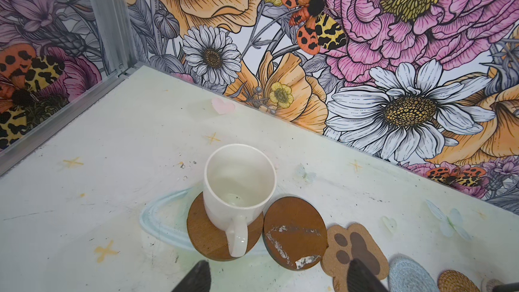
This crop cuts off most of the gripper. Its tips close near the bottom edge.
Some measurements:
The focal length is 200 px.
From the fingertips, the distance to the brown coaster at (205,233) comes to twenty-one centimetres.
